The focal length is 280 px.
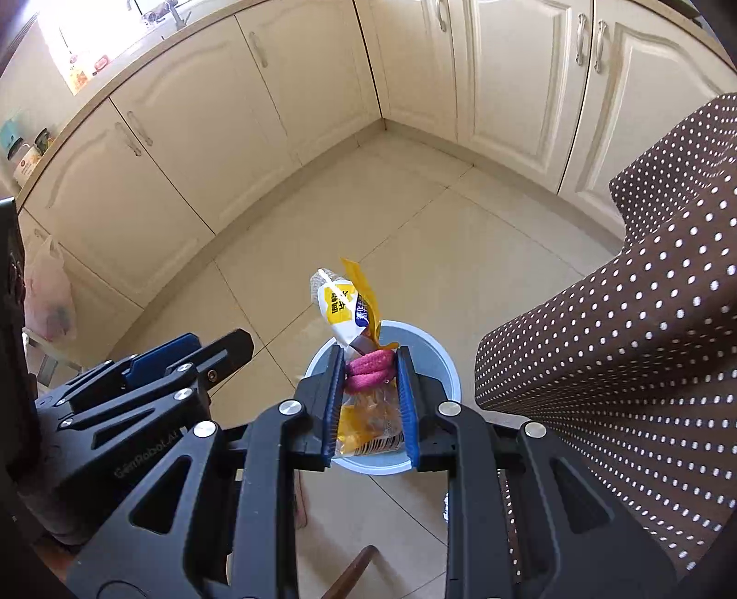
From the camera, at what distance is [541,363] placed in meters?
0.201

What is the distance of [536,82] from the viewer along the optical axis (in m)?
0.506

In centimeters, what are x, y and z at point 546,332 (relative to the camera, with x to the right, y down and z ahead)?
(14.4, 4.0, 19.9)

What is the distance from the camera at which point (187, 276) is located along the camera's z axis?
3.113 ft

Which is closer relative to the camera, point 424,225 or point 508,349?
point 508,349

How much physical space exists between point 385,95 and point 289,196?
22.93 inches

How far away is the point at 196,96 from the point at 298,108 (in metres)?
0.379

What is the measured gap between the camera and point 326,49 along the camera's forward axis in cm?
74.7

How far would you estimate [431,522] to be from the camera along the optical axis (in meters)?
0.466

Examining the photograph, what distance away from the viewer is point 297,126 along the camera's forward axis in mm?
898

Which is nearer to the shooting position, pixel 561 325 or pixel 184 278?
pixel 561 325

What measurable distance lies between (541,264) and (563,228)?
0.182 m

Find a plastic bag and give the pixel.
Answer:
(48, 294)

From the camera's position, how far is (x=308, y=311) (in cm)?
80.3

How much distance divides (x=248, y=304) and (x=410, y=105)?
3.084 feet

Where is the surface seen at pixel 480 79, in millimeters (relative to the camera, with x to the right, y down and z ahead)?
(323, -602, 632)

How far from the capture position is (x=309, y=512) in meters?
0.523

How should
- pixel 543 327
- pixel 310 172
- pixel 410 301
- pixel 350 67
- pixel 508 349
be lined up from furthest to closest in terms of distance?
pixel 310 172, pixel 350 67, pixel 410 301, pixel 508 349, pixel 543 327
